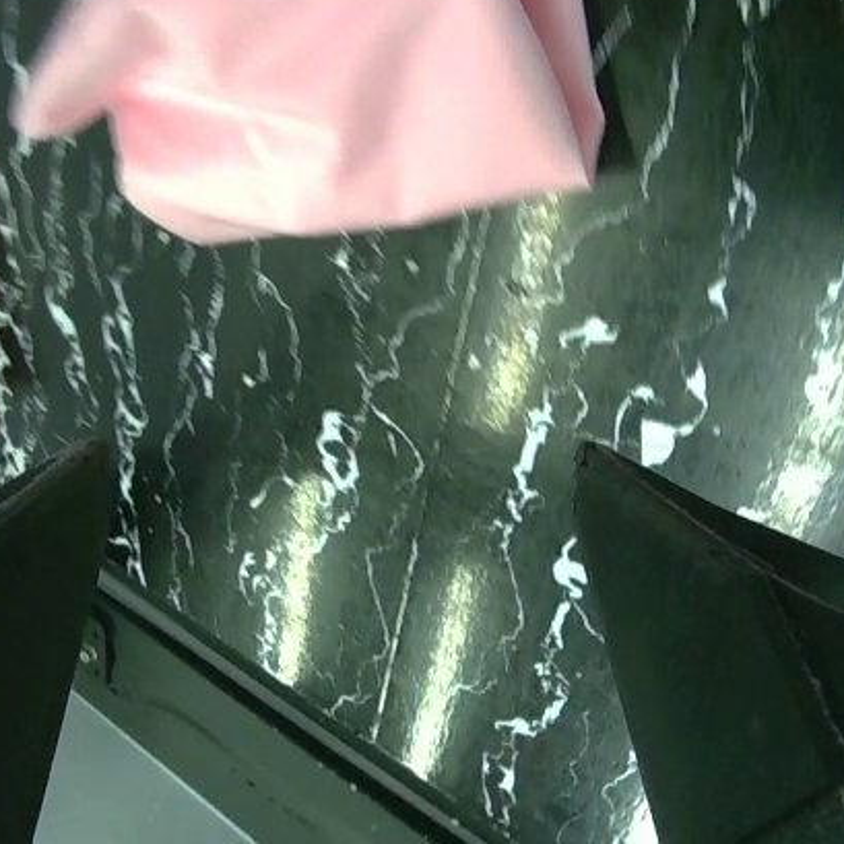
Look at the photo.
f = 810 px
* **the pink cloth at (322, 44) side-to-side offset (m; count right as positive):** -0.006
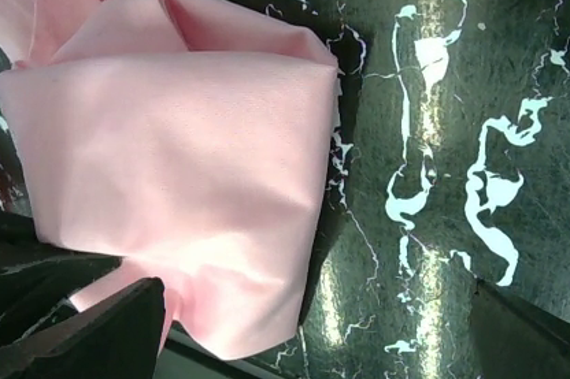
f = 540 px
* **the pink cloth at (169, 108) side-to-side offset (m; positive means right):** -0.061
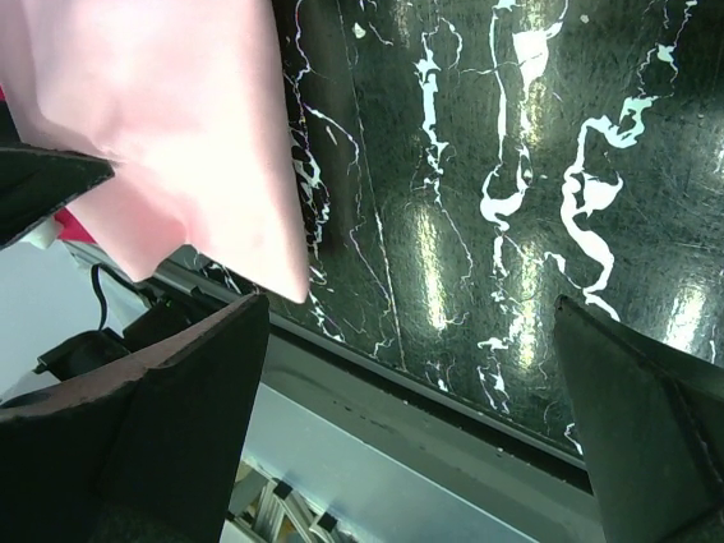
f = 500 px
* **the pink cloth at (141, 64) side-to-side offset (m; use signs: + is right):** -0.136
